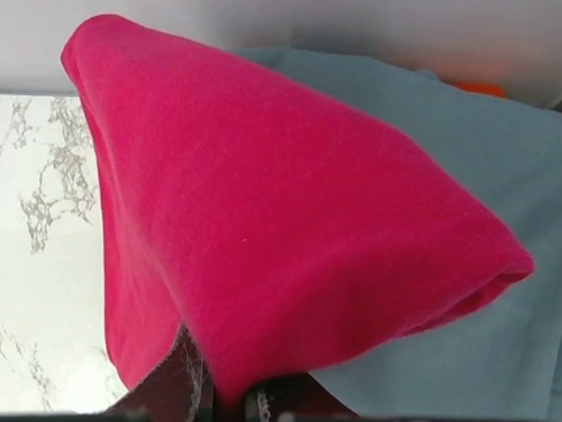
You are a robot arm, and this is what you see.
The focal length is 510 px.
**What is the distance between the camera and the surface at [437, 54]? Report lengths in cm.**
Its depth is about 36.3cm.

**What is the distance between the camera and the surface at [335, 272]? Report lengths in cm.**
Its depth is about 10.3cm.

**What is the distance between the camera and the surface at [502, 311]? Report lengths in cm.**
Its depth is about 30.4cm.

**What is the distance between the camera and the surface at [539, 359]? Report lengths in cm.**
Its depth is about 29.4cm.

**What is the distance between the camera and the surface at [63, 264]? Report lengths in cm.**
Its depth is about 40.8cm.

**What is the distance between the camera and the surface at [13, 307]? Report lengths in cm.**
Its depth is about 40.1cm.

